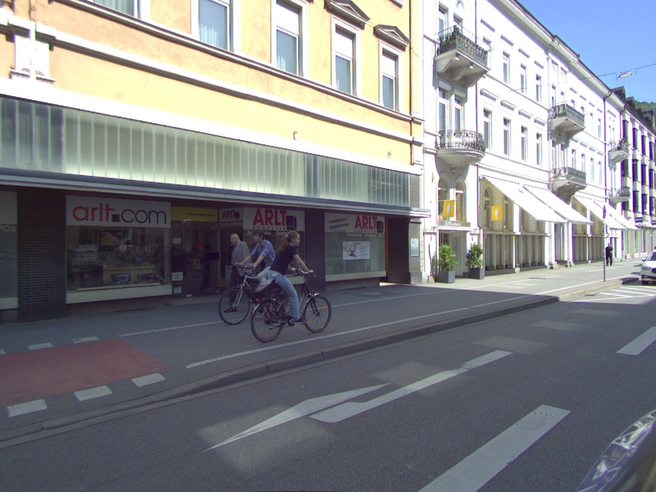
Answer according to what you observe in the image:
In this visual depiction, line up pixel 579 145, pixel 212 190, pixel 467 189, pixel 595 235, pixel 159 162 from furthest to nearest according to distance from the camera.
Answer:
pixel 595 235, pixel 579 145, pixel 467 189, pixel 159 162, pixel 212 190

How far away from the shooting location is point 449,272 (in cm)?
1742

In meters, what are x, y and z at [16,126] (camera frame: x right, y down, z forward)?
(-5.96, -2.19, 7.34)

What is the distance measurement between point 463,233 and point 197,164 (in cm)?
1387

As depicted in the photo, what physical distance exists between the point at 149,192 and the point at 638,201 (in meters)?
52.4

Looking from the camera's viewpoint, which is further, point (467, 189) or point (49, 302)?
point (467, 189)

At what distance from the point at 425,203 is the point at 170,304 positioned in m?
11.5

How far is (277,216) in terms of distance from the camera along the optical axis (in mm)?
11859

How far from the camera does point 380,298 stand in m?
11.6

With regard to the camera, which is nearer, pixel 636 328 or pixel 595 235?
pixel 636 328

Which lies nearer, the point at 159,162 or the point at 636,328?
the point at 636,328

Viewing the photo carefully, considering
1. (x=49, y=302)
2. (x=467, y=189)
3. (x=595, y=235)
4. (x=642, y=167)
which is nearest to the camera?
(x=49, y=302)

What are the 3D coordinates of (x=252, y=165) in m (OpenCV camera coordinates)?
(-2.27, -2.34, 12.12)

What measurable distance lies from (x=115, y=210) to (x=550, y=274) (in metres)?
21.5

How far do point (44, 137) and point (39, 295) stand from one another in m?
3.01

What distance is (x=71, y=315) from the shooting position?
26.7 feet

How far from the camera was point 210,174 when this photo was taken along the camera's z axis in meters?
11.1

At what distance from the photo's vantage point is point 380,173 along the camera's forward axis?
15038 mm

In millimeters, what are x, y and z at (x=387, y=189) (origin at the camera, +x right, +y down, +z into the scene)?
(2201, -2044, 15364)

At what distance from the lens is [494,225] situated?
73.0 ft

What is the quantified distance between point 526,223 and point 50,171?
83.3ft

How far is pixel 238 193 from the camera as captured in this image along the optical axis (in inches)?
382

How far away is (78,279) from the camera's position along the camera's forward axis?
8795 millimetres
